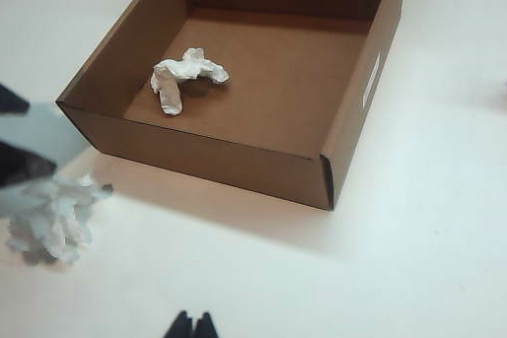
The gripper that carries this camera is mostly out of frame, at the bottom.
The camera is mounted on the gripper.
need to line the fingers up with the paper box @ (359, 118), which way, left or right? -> right
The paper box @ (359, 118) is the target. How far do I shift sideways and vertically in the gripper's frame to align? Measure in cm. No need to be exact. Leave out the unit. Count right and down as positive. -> 9, 5
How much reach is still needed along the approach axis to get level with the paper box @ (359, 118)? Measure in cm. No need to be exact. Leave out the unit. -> 21
